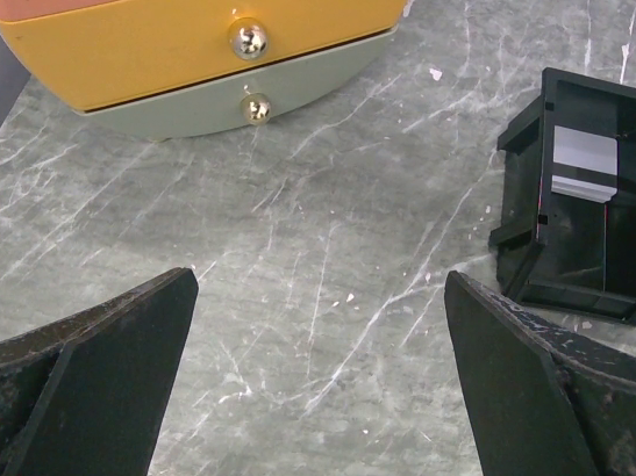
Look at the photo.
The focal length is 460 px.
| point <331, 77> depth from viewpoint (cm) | 34.2 |
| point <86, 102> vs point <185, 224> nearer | point <86, 102> |
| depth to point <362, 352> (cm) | 36.0 |
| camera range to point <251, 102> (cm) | 32.3 |
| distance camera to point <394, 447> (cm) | 34.8 |
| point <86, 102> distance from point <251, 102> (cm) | 10.5 |
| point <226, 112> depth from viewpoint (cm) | 33.5 |
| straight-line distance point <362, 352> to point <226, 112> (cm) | 21.1 |
